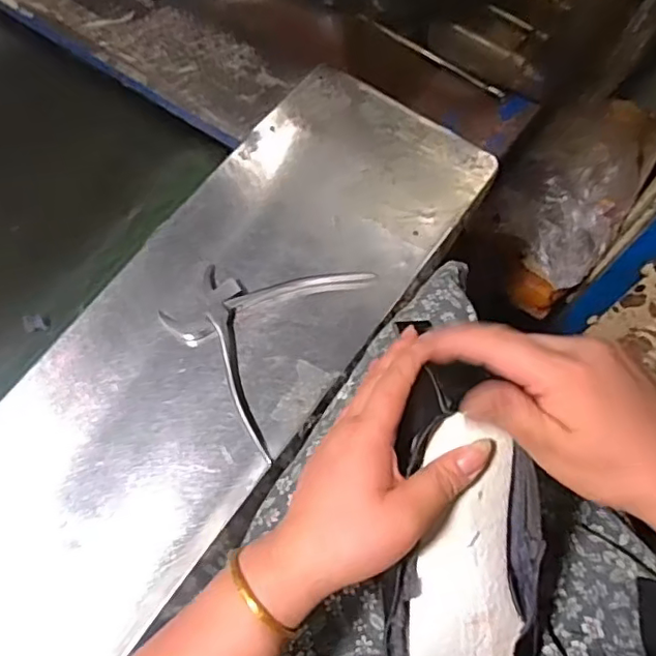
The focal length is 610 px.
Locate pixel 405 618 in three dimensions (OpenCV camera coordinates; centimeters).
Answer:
(4.7, 17.9, 35.7)

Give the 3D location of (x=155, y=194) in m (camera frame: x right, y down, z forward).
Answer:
(-0.181, -0.136, 0.658)

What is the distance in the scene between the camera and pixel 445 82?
30.28 inches

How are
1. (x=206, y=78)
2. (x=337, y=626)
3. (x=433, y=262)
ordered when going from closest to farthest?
1. (x=337, y=626)
2. (x=433, y=262)
3. (x=206, y=78)

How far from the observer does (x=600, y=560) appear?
18.49 inches

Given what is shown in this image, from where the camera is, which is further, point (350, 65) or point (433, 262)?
point (350, 65)

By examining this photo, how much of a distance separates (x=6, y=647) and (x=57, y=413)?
18.9 cm

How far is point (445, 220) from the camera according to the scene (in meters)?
0.606

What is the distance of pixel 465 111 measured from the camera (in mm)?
769

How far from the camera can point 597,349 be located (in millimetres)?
305

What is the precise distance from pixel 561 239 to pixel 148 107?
0.645 metres

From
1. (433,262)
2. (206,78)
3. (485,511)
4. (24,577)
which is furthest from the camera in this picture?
(206,78)

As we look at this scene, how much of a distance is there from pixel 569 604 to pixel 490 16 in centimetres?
77.9

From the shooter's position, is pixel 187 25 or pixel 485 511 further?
pixel 187 25

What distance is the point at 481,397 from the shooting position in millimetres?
297

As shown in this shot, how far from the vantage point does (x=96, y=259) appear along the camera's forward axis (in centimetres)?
62.6

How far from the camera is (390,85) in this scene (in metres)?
0.770

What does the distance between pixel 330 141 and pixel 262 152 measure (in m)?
0.071

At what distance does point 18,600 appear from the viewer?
0.461 m

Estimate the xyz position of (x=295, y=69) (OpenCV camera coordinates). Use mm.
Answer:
(-38, -291, 740)

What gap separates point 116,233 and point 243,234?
150mm

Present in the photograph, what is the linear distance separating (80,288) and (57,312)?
0.034 m
